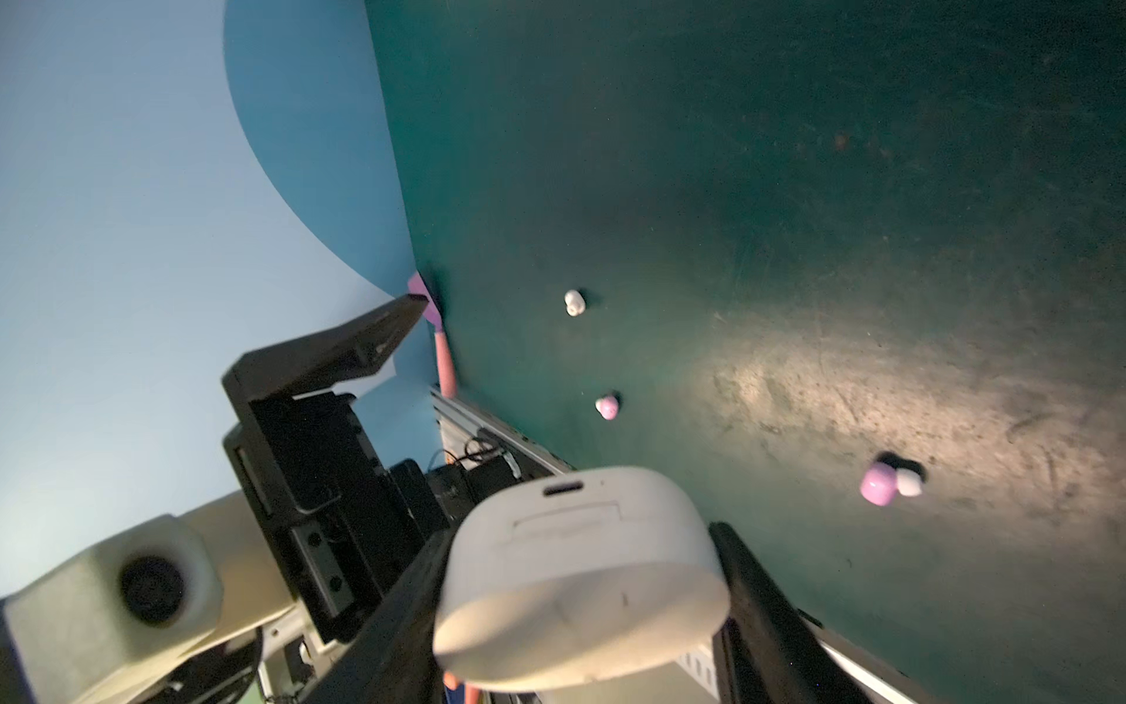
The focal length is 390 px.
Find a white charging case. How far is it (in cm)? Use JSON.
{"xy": [584, 588], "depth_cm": 6.9}
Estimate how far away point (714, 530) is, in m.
0.093
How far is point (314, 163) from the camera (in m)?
0.633
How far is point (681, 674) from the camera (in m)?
0.387
